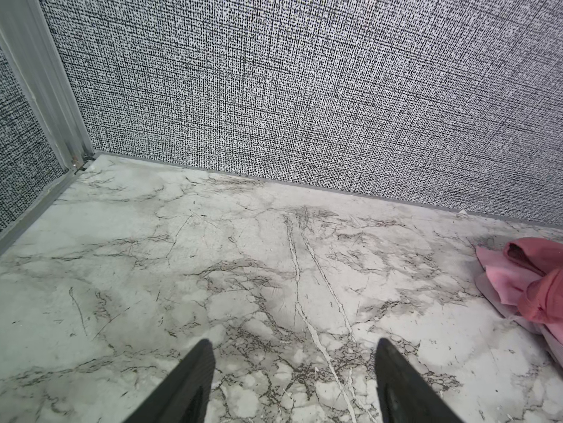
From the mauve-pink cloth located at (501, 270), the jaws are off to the left as seen in the photo.
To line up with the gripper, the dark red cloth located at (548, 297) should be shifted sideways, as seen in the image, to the left.
